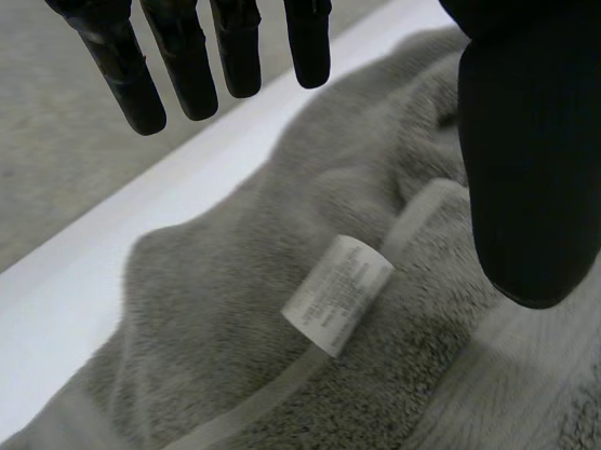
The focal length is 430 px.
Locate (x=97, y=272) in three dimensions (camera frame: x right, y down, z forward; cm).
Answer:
(-22.0, 5.2, 46.8)

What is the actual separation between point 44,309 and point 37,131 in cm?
26.2

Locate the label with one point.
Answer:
(336, 292)

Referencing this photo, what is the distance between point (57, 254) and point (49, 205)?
9.0cm

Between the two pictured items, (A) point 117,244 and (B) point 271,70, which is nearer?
(A) point 117,244

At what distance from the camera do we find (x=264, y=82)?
741mm

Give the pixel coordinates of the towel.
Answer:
(216, 331)

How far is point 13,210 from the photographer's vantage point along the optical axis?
578 mm

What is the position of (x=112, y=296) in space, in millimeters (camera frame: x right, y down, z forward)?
(-181, 69, 418)

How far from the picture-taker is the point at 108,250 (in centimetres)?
50.0

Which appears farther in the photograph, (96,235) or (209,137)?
(209,137)

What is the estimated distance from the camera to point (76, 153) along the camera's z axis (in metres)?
0.60

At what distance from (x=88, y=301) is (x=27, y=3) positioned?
1.306ft

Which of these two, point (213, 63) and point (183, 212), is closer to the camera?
point (183, 212)

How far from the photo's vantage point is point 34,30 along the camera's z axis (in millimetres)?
549

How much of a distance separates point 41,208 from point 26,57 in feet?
0.65

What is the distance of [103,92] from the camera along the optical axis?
607 mm

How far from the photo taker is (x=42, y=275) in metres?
0.52

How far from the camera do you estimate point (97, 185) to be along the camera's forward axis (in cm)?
62.8
